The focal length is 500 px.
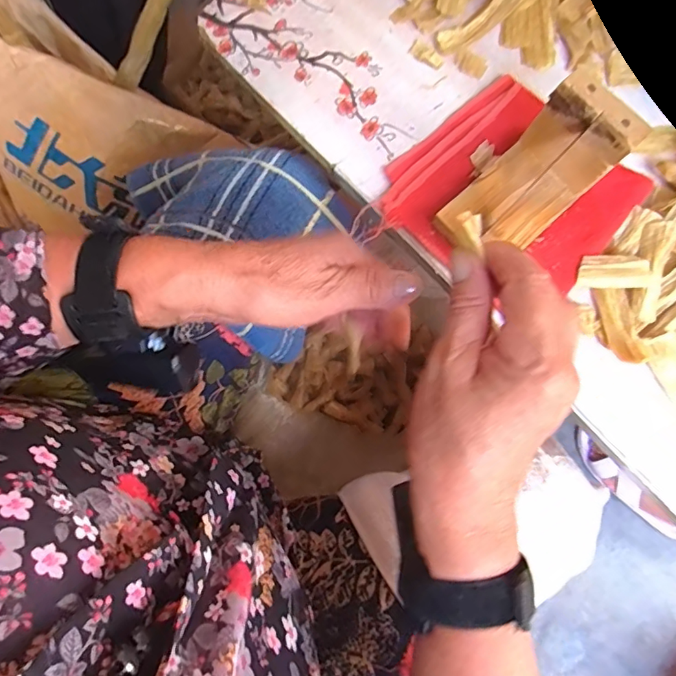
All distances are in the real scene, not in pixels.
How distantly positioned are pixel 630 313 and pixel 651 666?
0.75 meters

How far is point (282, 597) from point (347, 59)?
396 mm

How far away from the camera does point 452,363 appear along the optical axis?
0.22m

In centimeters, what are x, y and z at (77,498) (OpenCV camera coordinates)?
(-10.5, 6.5, 20.0)

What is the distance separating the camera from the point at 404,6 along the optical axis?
0.41 metres

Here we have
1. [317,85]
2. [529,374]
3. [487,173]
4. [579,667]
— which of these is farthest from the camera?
[579,667]

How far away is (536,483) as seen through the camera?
350 mm

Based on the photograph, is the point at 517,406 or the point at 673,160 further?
the point at 673,160

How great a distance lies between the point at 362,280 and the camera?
0.904ft

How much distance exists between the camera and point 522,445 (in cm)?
21.4

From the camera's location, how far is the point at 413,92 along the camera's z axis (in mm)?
400

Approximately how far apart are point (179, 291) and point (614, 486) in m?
0.82

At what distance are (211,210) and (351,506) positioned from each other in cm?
26.4

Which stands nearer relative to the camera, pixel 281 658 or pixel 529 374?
pixel 529 374

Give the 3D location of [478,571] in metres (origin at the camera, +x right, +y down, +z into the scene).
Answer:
(0.063, 0.104, 0.220)

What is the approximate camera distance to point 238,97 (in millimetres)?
755

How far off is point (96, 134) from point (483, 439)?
1.863ft

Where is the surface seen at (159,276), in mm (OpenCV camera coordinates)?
(-90, -31, 251)

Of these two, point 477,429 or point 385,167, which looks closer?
point 477,429

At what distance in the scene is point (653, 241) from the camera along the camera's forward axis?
1.172ft

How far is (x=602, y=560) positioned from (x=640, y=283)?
64.6 centimetres

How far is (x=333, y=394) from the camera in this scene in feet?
1.91

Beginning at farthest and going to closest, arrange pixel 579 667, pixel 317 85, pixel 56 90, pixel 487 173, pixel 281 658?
1. pixel 579 667
2. pixel 56 90
3. pixel 317 85
4. pixel 487 173
5. pixel 281 658
